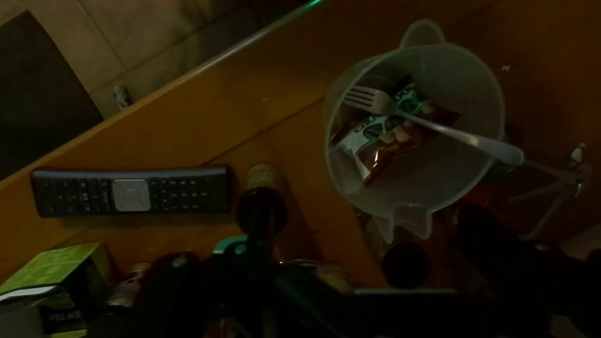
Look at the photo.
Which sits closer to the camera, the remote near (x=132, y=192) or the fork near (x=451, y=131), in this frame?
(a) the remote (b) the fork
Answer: b
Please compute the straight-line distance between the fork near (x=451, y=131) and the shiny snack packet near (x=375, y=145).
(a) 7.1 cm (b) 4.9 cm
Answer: a
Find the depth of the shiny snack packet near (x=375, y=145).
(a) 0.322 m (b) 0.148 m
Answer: a
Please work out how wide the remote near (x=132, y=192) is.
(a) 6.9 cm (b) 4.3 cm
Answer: b
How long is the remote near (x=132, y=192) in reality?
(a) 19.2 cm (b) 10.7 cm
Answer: a
